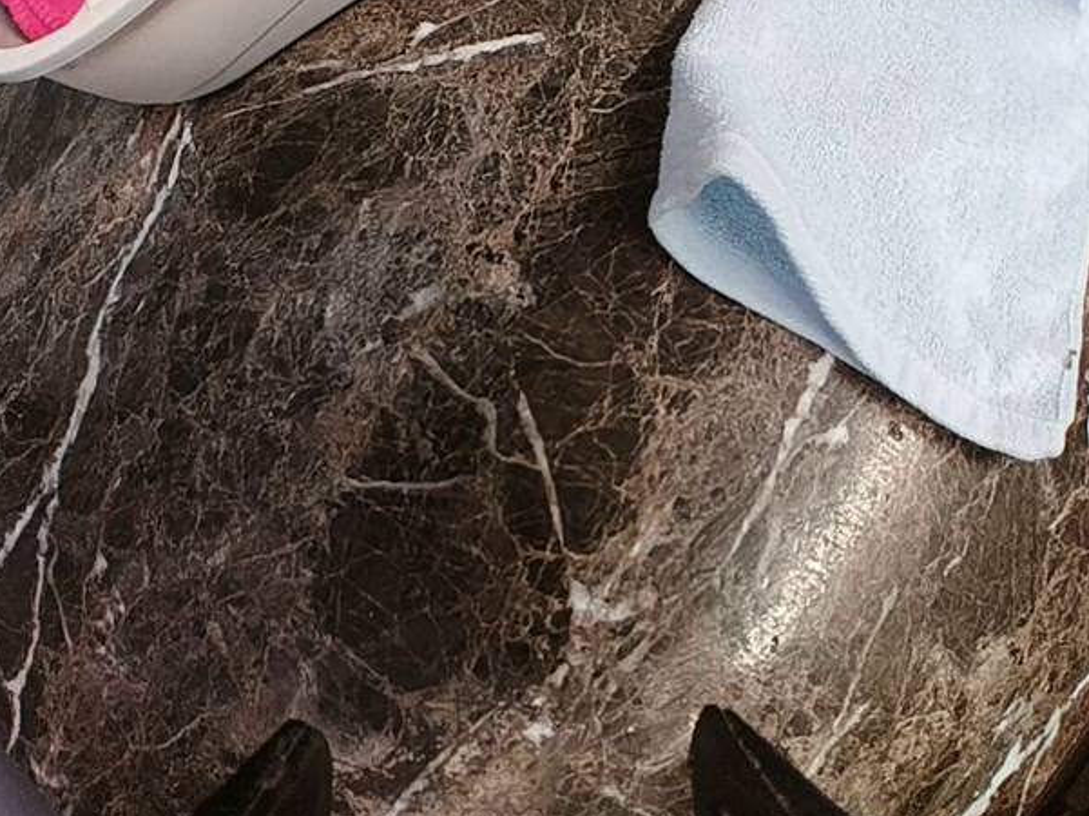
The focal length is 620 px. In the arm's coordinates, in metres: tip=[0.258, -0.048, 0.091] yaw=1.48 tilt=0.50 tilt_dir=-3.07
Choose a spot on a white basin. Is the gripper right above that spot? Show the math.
White basin: pixel (156, 42)
Spot straight below the gripper: (535, 630)
Offset right in the image ≈ -0.102 m
Offset up in the image ≈ 0.169 m
Image right, in the arm's axes = (cos(yaw), sin(yaw)) = (cos(1.48), sin(1.48)) = (0.091, 0.996)
Image up, in the arm's axes = (-sin(yaw), cos(yaw)) = (-0.996, 0.091)
Move = offset right × image right + offset up × image up = -0.102 × (0.091, 0.996) + 0.169 × (-0.996, 0.091) = (-0.178, -0.086) m
Goal = tip + move = (0.258, -0.048) + (-0.178, -0.086) = (0.080, -0.134) m
Distance to move = √((-0.178)² + (-0.086)²) = 0.198 m
Lined up (within 0.02 m)? 0.198 ≥ 0.02, so no
